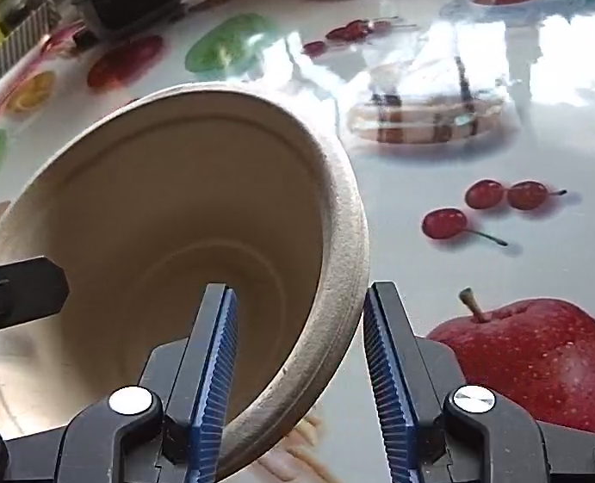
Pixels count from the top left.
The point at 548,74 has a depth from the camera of 28 centimeters.
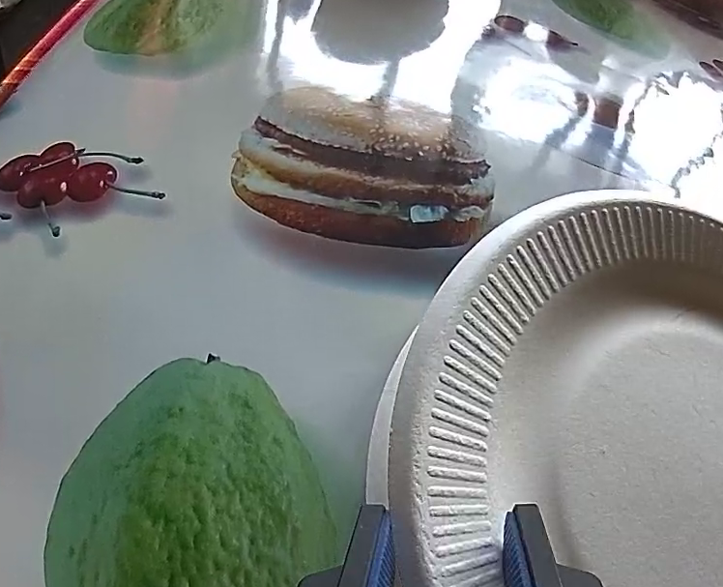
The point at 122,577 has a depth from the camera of 12 centimeters.
